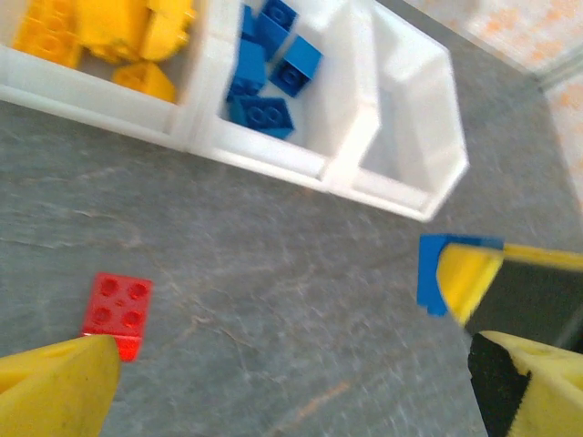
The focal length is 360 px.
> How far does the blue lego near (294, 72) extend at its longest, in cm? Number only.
4.8
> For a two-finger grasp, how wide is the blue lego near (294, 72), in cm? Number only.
3.2
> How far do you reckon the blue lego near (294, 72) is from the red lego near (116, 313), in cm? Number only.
24.8
